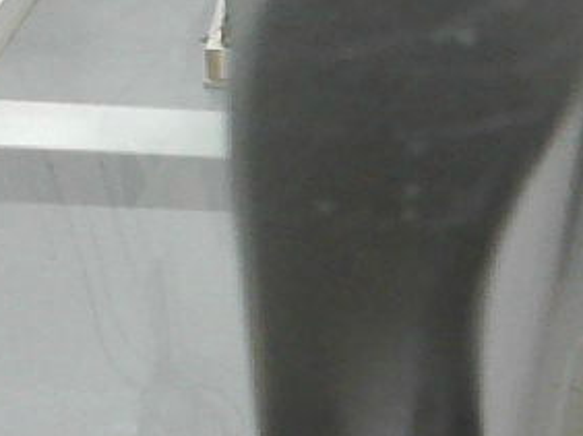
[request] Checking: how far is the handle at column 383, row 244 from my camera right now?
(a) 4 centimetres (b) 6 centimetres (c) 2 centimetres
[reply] (b) 6 centimetres
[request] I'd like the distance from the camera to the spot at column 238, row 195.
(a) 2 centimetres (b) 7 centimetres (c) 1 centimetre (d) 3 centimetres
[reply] (b) 7 centimetres
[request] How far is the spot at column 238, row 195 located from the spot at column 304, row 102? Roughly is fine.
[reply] 1 centimetre
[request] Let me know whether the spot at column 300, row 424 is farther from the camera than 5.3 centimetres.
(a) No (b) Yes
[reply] (b) Yes
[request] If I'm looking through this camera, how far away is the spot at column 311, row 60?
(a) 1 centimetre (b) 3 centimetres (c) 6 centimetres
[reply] (c) 6 centimetres
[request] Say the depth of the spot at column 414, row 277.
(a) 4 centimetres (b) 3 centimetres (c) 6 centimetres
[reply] (c) 6 centimetres
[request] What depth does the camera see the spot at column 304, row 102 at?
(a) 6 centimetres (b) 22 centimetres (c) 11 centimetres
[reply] (a) 6 centimetres
